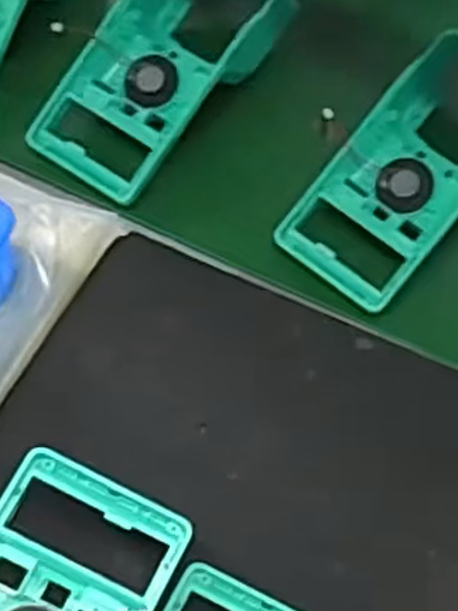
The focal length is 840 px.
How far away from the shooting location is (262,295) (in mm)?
463

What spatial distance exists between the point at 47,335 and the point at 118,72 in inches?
7.67

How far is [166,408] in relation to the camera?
429mm

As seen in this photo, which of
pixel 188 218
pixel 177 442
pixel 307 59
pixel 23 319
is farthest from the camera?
pixel 307 59

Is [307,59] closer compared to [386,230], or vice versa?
[386,230]

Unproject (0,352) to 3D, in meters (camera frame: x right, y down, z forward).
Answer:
(-0.125, 0.027, 0.471)

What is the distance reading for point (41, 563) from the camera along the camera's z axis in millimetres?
350

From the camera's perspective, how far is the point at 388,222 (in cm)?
51.5

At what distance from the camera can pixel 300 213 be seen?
1.710ft

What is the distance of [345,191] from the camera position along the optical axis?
0.524 m

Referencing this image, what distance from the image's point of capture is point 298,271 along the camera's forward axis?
0.502m

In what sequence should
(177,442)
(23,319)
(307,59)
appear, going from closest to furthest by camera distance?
(177,442)
(23,319)
(307,59)

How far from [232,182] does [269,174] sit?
2.4 centimetres

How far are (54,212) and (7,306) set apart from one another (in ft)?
0.200

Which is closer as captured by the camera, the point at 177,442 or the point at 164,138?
the point at 177,442

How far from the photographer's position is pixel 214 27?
621 mm

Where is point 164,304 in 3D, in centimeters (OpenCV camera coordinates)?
(-3.4, 0.1, 45.5)

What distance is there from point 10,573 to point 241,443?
0.134m

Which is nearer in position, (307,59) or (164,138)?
(164,138)

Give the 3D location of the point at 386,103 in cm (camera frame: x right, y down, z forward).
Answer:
(9.5, -11.7, 53.3)

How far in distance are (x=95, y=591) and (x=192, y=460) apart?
0.093 meters

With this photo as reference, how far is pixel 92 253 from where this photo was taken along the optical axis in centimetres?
49.9
